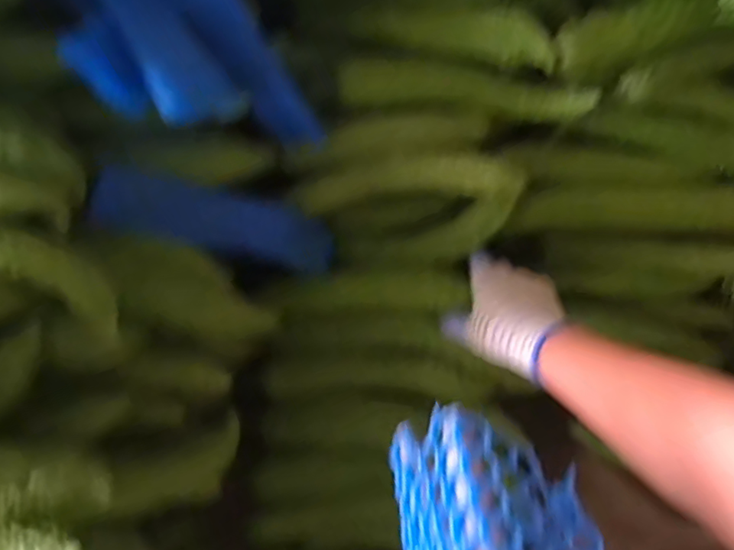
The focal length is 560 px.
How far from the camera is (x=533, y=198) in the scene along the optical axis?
59.9 cm

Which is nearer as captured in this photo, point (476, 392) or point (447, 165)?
point (447, 165)

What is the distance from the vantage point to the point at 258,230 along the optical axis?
538 mm

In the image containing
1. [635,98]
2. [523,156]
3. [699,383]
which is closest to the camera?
[699,383]

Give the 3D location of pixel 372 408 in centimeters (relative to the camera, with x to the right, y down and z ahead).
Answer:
(0.7, 14.7, 61.8)

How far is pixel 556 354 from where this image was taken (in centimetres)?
40.8

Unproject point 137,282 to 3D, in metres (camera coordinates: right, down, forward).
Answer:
(-0.182, 0.006, 0.458)

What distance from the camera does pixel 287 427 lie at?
2.018 ft

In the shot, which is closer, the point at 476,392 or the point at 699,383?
the point at 699,383

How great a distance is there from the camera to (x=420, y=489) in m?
0.288

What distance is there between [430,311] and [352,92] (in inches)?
8.98

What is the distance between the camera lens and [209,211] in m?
0.513

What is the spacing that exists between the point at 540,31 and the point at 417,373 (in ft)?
1.175

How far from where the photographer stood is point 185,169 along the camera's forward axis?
500mm

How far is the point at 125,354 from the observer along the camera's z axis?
448 mm

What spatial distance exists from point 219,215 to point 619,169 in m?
0.411

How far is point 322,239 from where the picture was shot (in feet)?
1.888

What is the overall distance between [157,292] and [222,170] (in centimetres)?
12.6

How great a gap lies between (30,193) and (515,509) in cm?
39.0

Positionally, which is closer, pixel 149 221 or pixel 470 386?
pixel 149 221

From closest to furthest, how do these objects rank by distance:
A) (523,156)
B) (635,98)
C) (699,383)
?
(699,383) < (635,98) < (523,156)

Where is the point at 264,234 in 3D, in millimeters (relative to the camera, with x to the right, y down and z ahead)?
(-97, -38, 541)

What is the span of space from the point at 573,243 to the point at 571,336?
0.234 meters
